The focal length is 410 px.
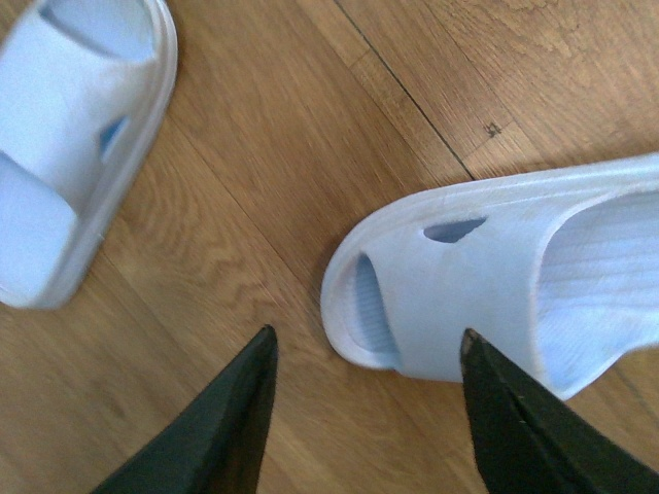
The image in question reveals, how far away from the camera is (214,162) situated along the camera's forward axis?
25.5 centimetres

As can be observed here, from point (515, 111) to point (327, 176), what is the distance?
0.345 feet

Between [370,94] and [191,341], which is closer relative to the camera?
[370,94]

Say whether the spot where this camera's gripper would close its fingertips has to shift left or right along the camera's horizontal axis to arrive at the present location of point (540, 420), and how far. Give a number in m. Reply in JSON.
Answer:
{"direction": "right", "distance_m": 0.026}

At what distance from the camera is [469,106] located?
0.707ft

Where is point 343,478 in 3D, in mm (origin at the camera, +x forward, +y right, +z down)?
(278, 10, 154)

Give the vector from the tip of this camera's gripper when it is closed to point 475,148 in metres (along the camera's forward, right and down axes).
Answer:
(0.117, 0.069, -0.077)

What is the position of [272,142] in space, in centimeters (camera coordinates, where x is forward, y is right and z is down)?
(24.4, -3.4, -6.5)

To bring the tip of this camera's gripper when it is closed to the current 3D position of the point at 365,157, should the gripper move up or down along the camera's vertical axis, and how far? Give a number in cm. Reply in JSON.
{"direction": "up", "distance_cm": 7.5}

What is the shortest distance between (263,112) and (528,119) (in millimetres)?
146

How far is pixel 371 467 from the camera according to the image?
27.3 cm

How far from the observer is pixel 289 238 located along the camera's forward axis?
0.253 metres

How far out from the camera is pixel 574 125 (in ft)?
0.677

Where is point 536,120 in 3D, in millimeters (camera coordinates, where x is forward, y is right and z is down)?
(210, 107, -68)

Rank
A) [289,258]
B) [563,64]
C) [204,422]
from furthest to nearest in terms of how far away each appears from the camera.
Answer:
1. [289,258]
2. [563,64]
3. [204,422]

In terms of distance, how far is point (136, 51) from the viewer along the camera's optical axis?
226 millimetres

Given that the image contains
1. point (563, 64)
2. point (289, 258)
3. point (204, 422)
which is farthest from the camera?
point (289, 258)

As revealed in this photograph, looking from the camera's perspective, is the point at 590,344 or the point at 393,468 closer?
the point at 590,344

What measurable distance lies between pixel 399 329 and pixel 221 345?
0.429 ft

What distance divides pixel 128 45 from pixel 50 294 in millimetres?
174

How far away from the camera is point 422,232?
0.206 m

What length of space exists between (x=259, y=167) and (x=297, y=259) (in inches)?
2.39

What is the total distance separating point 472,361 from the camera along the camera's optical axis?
0.092m

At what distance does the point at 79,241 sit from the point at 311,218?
155 mm

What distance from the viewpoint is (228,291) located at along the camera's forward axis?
0.890 feet

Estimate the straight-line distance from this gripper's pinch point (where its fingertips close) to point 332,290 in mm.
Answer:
136
